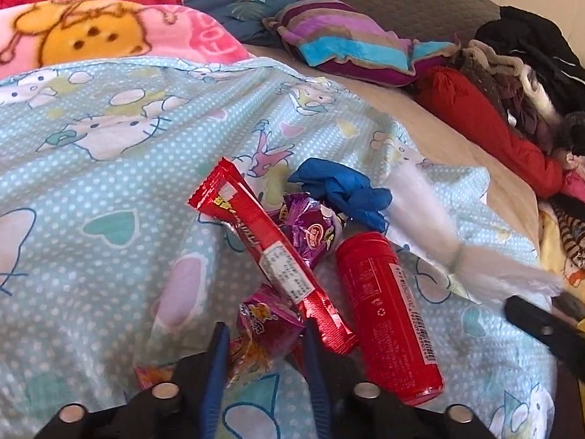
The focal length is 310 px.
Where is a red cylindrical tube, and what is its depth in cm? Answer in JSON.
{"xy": [386, 311], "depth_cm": 13.5}
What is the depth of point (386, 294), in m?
0.140
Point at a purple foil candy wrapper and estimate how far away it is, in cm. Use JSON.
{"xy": [310, 235], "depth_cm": 16.3}
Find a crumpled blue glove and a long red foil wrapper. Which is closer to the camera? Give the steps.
Crumpled blue glove: pixel (343, 192), depth ≈ 18.6 cm
Long red foil wrapper: pixel (272, 255), depth ≈ 13.7 cm
Comparison: 13.7 < 18.6
Answer: long red foil wrapper
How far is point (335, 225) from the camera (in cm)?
17.2
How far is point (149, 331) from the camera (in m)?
0.122
